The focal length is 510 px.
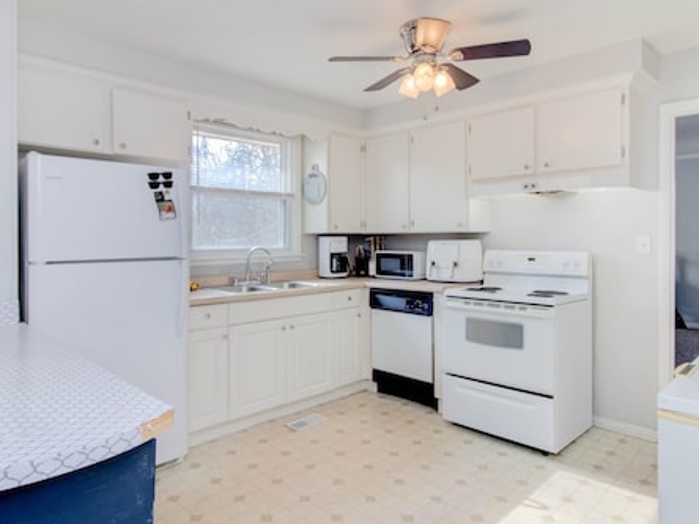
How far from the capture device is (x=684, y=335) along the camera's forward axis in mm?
6044

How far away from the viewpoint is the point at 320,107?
160 inches

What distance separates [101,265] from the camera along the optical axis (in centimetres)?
247

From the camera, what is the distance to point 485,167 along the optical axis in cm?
351

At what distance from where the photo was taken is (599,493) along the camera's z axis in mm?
2437

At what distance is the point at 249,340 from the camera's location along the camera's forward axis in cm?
323

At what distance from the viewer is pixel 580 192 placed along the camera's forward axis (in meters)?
3.30

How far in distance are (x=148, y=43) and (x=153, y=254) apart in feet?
4.10

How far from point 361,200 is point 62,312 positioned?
251 centimetres

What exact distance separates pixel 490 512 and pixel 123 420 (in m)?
1.83

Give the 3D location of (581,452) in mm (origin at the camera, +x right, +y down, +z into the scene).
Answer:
(1314, 1075, 2891)

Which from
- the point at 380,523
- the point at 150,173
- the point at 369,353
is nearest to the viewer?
the point at 380,523

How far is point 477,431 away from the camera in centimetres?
319

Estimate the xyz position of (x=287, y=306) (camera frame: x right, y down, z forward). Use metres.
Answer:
(-0.41, 0.29, 3.42)

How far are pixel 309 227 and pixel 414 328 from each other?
4.02 feet

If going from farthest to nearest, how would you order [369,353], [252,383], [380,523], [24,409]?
[369,353]
[252,383]
[380,523]
[24,409]

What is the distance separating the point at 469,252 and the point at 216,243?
184cm

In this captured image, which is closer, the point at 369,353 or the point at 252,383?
the point at 252,383

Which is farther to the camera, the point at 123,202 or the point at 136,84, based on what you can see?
the point at 136,84

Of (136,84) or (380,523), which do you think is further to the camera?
(136,84)

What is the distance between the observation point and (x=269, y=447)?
299 centimetres

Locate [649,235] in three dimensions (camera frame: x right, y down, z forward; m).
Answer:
(1.80, -0.16, 3.03)

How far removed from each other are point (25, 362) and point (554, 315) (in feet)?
8.09
